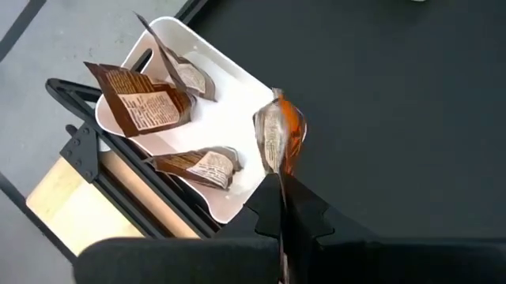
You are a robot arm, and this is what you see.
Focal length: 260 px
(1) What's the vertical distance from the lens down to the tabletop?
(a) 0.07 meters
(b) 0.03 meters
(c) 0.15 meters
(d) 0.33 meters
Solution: d
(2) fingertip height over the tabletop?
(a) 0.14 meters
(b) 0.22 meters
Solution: b
